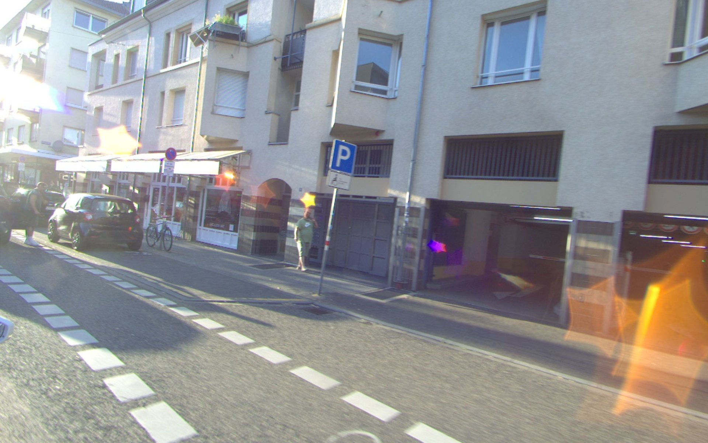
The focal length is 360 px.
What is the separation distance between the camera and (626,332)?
23.7 feet

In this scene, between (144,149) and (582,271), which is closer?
(582,271)

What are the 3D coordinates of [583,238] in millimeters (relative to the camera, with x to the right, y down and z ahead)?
(4453, 138, 7115)

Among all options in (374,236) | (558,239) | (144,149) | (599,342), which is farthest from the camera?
(558,239)

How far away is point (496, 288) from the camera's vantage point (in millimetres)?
11316

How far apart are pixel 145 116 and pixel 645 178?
20.2 m

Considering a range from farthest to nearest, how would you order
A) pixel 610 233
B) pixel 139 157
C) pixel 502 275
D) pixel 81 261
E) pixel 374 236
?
pixel 139 157 → pixel 502 275 → pixel 374 236 → pixel 81 261 → pixel 610 233

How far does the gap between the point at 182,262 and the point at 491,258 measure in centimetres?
1127

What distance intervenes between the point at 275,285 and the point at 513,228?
1218 cm

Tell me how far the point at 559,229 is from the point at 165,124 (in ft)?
66.7

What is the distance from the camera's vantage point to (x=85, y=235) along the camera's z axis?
9.86 metres

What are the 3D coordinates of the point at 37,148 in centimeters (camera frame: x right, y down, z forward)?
(-2523, -628, 2889)

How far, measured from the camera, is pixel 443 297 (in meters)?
8.73

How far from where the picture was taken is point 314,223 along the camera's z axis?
35.8 ft

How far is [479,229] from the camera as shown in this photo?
1304 cm

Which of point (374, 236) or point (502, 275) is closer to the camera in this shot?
point (374, 236)

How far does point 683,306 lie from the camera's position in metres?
11.1

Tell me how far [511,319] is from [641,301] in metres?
7.28

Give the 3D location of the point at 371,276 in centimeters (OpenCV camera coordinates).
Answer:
(48, 132, 1113)

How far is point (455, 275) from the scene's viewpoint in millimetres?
12127

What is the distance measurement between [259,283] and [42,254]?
5426 millimetres

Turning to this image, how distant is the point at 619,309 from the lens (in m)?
8.09

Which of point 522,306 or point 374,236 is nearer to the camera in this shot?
point 522,306
